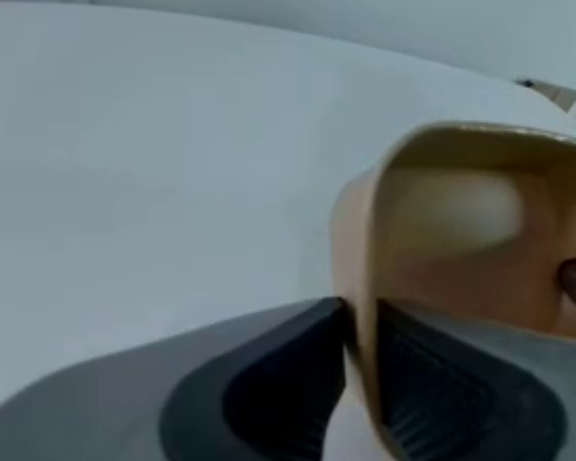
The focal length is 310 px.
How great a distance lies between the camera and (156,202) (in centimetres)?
18.8

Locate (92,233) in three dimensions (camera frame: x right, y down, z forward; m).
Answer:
(-0.107, 0.006, 0.167)

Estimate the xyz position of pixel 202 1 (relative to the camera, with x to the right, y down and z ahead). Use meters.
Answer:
(-0.130, -0.298, 0.350)

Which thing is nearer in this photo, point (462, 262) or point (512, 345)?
point (512, 345)

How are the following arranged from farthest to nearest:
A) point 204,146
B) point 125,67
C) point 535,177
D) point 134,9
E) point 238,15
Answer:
point 238,15 → point 134,9 → point 125,67 → point 204,146 → point 535,177

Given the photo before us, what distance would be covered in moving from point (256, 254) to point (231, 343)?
105 millimetres

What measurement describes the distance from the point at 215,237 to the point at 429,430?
0.463 feet

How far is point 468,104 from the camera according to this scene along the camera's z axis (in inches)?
13.91

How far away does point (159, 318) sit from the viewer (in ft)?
0.517

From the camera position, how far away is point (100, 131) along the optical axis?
202 millimetres

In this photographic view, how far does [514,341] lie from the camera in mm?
67

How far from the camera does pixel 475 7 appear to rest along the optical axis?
0.443 meters

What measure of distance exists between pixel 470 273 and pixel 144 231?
0.175 meters

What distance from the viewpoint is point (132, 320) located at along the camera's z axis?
0.505 feet

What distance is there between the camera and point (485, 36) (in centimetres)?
51.3

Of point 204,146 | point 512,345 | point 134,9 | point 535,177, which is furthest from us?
point 134,9

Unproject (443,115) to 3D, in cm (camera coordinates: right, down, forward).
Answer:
(18.1, -13.0, 31.7)

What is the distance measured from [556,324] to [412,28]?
53.7cm

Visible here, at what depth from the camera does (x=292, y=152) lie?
0.234m

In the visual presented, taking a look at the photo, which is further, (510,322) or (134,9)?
(134,9)

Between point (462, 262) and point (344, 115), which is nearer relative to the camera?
point (462, 262)

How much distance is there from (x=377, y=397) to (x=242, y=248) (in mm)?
108

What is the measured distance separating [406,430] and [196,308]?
0.361 feet
